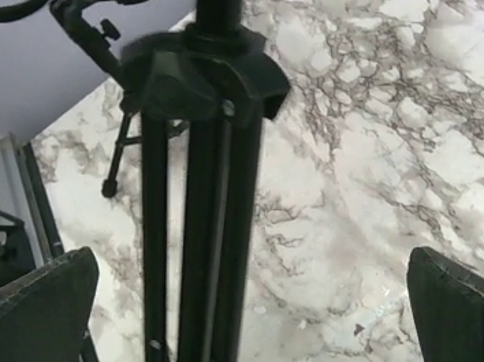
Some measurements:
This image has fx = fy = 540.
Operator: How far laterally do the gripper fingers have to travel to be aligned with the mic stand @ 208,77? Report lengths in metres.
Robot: 0.017 metres to the left.
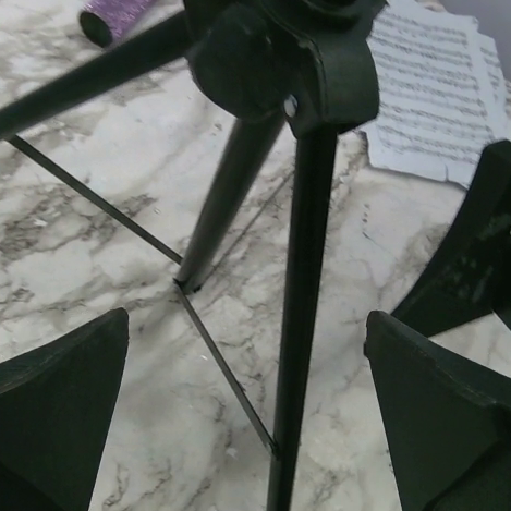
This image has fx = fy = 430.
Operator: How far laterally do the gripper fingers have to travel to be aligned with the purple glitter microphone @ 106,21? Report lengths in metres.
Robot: 0.136 metres to the left.
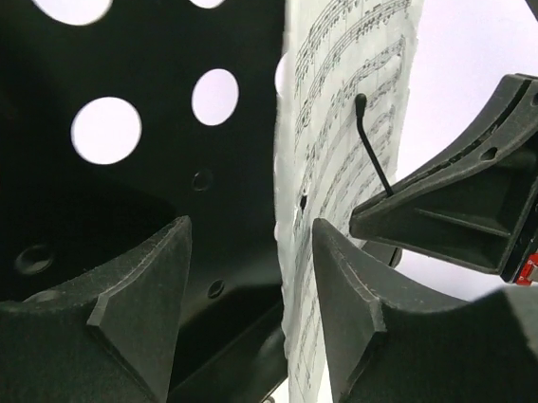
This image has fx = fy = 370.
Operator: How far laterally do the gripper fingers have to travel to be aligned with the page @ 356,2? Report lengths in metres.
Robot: 0.044 metres to the right.
